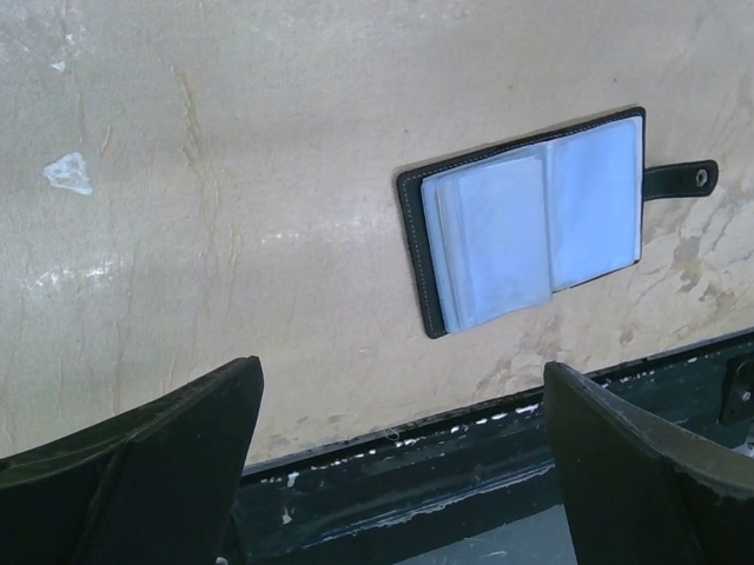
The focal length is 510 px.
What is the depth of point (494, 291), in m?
0.30
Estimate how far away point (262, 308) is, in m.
0.26
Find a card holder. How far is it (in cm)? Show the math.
Pixel: (508, 205)
Edge pixels: (410, 257), (716, 169)
Apparent span = √((716 - 410)² + (257 - 169)²) = 318 px
Actual span ≈ 18.6 cm
Depth = focal length × actual span / apparent span = 510 × 18.6 / 318 = 29.8 cm
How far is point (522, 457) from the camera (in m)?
0.39
